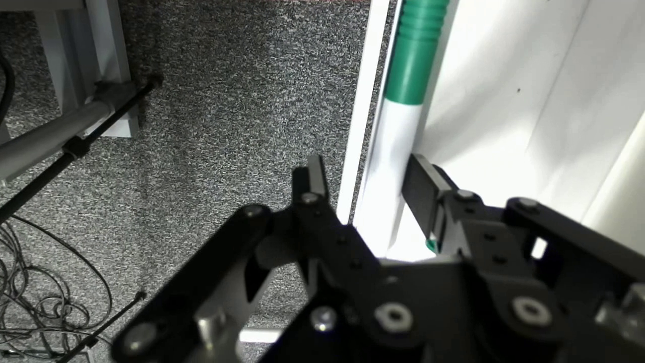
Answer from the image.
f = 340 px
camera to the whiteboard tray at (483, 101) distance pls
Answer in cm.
15.7cm.

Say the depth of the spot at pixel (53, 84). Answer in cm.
72.2cm.

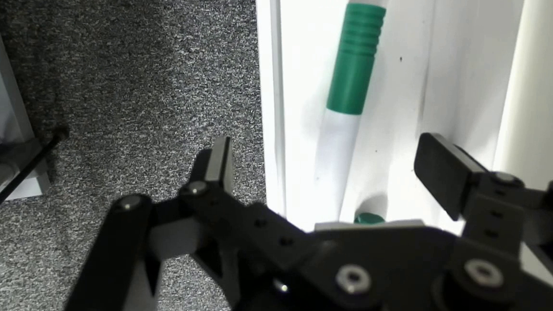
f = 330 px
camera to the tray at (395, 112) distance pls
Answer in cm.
16.0cm.

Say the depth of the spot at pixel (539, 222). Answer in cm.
10.9cm.

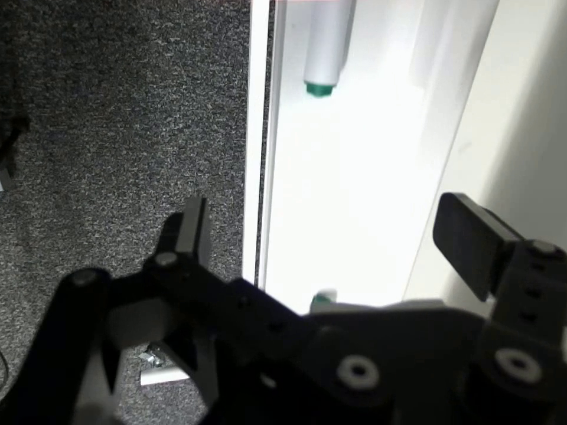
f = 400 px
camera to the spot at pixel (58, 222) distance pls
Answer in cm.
91.3cm.

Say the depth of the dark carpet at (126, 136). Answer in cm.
85.0cm.

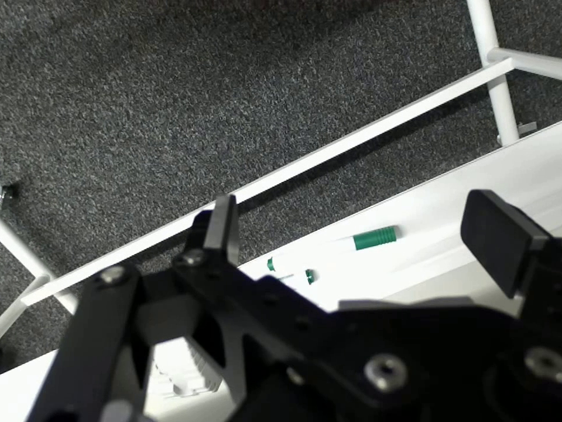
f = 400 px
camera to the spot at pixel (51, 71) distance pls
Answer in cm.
108.0cm.

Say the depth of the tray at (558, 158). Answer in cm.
39.9cm.

